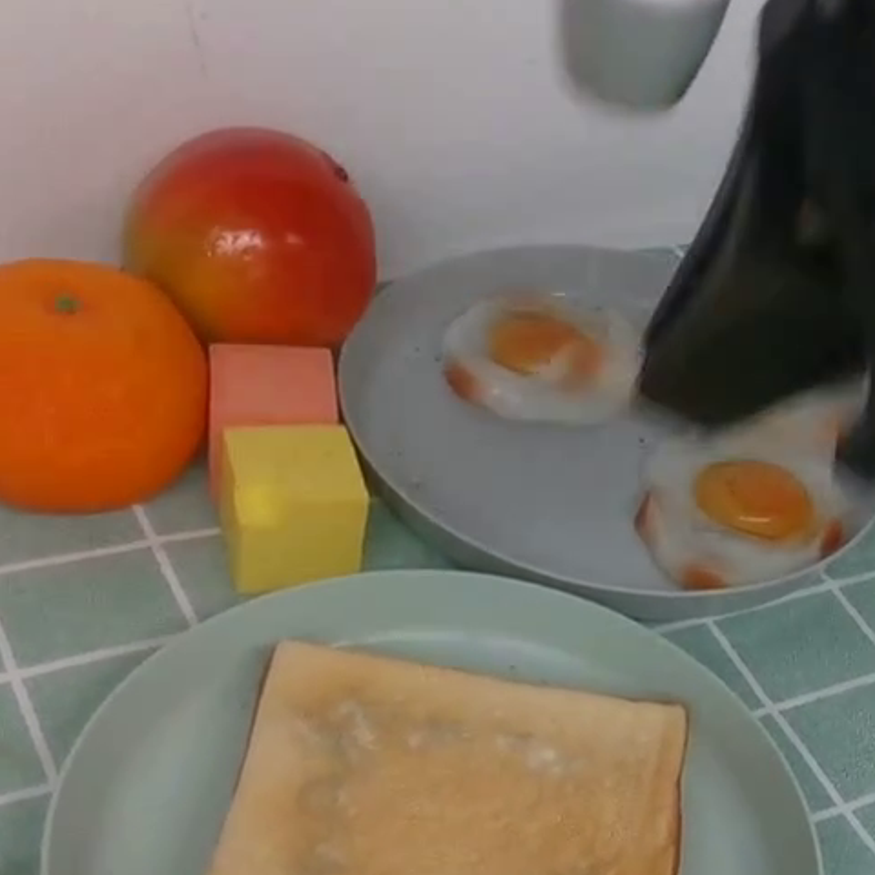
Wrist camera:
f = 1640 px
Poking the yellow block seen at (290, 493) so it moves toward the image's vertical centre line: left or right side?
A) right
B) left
B) left
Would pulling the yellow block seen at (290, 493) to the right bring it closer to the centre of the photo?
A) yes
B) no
A) yes
